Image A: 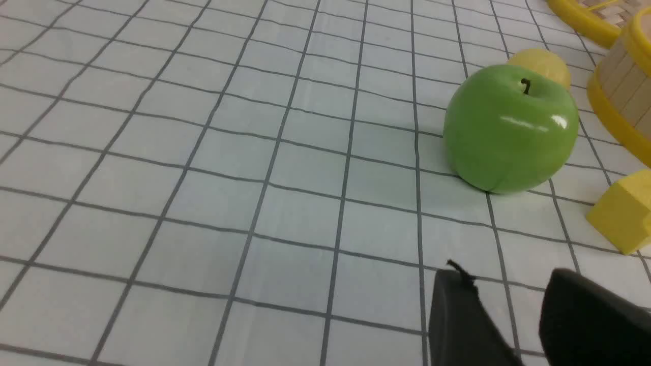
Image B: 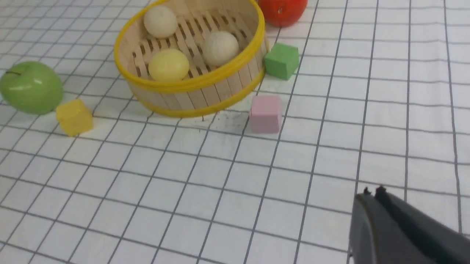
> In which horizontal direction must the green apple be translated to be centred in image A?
left
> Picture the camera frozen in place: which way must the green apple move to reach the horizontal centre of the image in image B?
right
